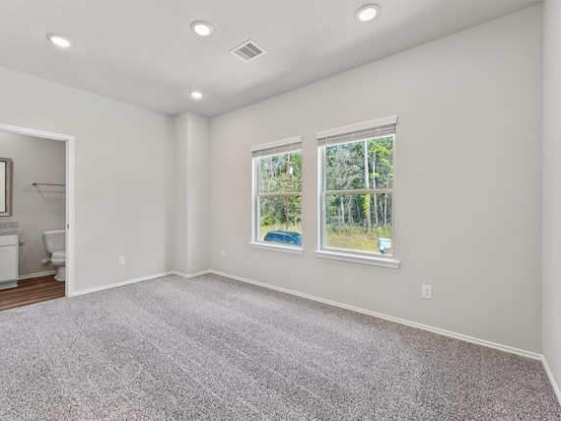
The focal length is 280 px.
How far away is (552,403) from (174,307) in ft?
10.3

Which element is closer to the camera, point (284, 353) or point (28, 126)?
point (284, 353)

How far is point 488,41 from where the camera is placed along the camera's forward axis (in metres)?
2.37

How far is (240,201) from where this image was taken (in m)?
4.28

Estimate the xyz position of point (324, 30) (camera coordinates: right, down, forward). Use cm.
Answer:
(38, -158, 244)

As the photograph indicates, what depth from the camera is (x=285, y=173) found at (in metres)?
3.89

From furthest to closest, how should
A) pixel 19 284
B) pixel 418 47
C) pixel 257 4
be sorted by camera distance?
pixel 19 284 → pixel 418 47 → pixel 257 4

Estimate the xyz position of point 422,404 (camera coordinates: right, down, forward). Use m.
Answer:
(0.83, 1.14, 1.66)

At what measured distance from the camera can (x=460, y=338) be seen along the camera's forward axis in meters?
2.47

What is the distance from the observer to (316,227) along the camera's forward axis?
11.3 feet

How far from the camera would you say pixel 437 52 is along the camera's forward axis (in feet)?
8.54

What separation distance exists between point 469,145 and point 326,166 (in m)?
1.45

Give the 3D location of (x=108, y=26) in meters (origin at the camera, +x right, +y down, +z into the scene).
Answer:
(-1.46, -1.57, 2.28)

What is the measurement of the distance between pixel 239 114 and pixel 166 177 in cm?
159

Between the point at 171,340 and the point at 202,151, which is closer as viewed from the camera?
the point at 171,340

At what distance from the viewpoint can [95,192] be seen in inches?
144

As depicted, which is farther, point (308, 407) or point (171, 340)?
point (171, 340)

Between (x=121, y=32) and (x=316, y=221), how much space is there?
108 inches

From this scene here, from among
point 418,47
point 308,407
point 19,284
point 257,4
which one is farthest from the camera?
point 19,284

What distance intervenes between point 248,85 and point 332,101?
1.08 metres

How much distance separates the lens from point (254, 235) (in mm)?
4169

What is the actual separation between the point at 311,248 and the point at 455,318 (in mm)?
1584

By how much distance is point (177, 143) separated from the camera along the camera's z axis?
4529mm
